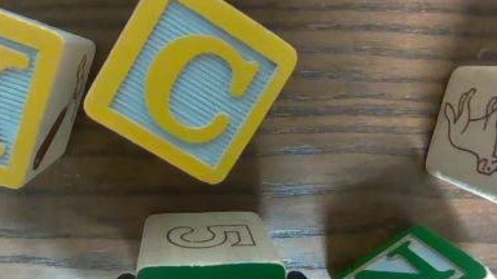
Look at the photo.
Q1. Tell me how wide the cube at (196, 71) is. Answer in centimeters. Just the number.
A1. 2.9

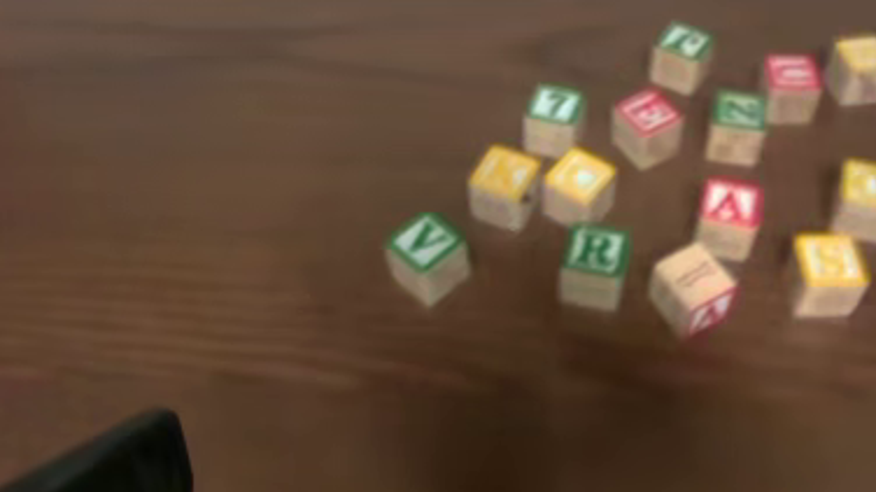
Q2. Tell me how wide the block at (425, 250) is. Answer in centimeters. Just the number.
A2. 4.1

